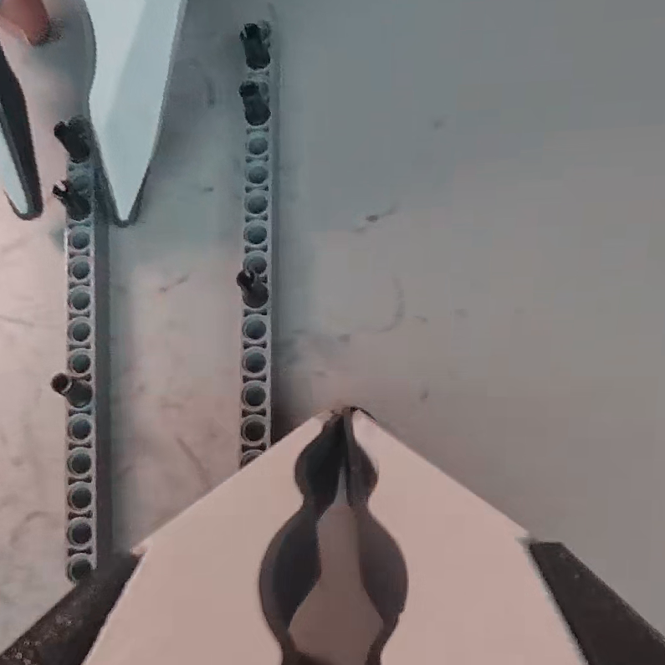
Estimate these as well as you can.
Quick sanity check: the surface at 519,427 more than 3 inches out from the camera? Yes.
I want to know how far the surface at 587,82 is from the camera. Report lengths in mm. The surface at 587,82 sits about 184 millimeters away.
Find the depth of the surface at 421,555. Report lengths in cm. 9.1 centimeters from the camera.
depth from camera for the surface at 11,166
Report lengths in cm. Somewhere near 17.3 centimeters.
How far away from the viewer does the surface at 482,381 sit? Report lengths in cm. The surface at 482,381 sits about 15.4 centimeters away.
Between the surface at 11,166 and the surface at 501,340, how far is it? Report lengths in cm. Around 12.1 centimeters.
